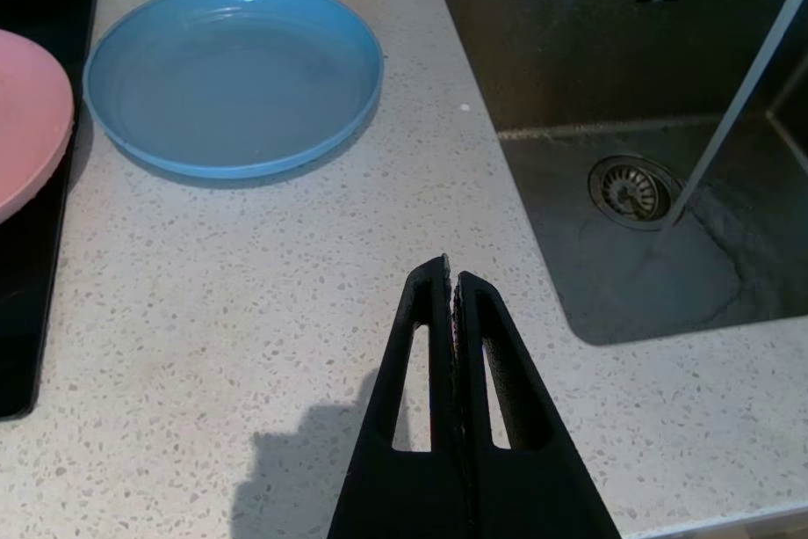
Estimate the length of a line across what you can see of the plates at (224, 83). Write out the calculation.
Actual span ≈ 18.7 cm
Edge pixels: (83, 83), (382, 83)
Apparent span = 382 − 83 = 299 px
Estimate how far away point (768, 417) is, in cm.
29.5
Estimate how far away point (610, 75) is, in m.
0.648
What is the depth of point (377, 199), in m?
0.355
